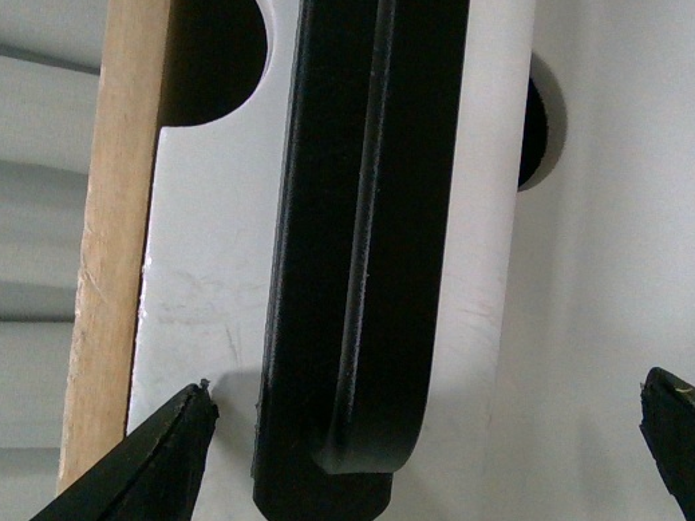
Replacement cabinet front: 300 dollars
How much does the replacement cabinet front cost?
300 dollars
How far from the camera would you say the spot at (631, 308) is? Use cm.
14.6 cm
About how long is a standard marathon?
A standard marathon is about 42.2 kilometres long.
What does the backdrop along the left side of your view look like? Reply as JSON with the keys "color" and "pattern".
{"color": "grey", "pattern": "parallel bands"}
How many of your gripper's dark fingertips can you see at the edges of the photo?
Two fingertips
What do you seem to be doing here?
I seem to be reaching for a black handle on a white surface, perhaps to grasp it.
